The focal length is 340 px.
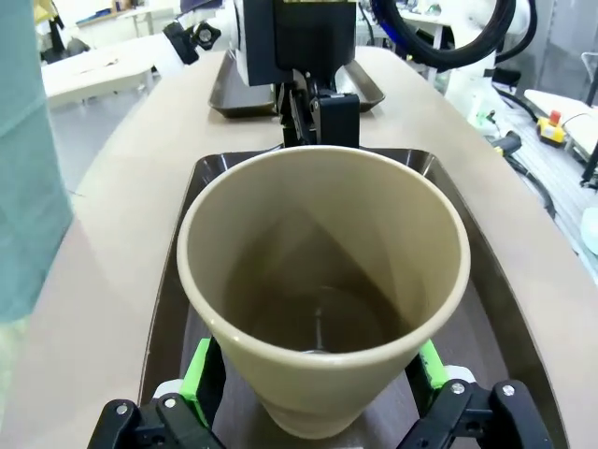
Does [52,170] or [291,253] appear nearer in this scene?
[291,253]

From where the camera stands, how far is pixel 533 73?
2.754m

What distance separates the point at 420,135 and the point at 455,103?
45.3cm

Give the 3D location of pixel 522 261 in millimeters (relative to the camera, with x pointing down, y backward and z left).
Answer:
(33, -301, -236)

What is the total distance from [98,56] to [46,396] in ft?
4.315

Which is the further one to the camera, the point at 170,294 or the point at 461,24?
the point at 461,24

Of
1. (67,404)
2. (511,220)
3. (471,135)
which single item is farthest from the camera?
(471,135)

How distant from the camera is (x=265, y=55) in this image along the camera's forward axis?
210mm

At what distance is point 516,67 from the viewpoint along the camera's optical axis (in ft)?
9.894

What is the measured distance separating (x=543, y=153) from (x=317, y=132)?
85.0 cm

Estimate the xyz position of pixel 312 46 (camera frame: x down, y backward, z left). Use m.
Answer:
(-0.119, -0.198, -0.009)

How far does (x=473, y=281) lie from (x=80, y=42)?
13.533 ft

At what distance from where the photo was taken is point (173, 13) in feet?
9.502

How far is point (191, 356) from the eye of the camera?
23.2 centimetres

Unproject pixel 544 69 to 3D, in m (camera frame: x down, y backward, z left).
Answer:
(-1.665, -2.575, -2.559)

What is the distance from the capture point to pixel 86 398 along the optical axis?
202mm

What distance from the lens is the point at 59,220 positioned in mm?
317

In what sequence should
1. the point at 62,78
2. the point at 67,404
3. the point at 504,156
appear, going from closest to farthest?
the point at 67,404, the point at 504,156, the point at 62,78

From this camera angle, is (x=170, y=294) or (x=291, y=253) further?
(x=170, y=294)

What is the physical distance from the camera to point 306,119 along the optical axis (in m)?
0.251

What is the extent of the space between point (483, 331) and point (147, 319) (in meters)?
0.280

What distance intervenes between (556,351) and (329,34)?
31.4 centimetres

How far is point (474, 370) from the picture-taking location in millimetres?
219
